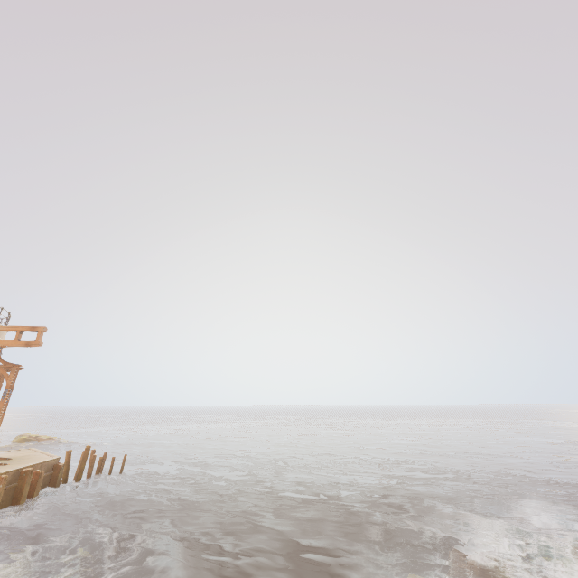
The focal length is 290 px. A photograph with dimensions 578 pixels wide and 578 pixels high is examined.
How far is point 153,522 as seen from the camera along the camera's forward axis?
1398 centimetres

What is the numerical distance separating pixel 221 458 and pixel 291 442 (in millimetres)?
15518

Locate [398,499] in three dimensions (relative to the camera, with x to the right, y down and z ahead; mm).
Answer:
(6472, 12439, 17047)

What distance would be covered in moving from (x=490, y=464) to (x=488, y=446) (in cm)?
1389

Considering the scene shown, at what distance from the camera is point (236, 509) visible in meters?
15.6

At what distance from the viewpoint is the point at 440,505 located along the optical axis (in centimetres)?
1609

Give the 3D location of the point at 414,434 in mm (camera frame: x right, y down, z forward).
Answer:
(22520, 26260, 52031)

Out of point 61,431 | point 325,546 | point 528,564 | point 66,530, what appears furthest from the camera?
point 61,431

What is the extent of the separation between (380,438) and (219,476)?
33.0m

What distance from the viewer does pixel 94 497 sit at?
1788 cm

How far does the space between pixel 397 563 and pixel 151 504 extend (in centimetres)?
1353

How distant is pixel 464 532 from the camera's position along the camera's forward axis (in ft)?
41.7

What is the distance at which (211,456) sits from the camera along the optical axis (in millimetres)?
31578

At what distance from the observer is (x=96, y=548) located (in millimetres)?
11461

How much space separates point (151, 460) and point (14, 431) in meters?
59.4

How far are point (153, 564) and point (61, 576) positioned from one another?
9.02ft

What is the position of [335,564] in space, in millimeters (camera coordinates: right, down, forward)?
(1643, 9748, 10211)

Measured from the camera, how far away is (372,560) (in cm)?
1049

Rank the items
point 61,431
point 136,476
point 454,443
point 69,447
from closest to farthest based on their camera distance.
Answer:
point 136,476 < point 69,447 < point 454,443 < point 61,431

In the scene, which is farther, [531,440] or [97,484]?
[531,440]

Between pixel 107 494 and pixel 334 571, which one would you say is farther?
pixel 107 494

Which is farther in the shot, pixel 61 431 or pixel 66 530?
pixel 61 431

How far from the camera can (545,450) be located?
34469 millimetres
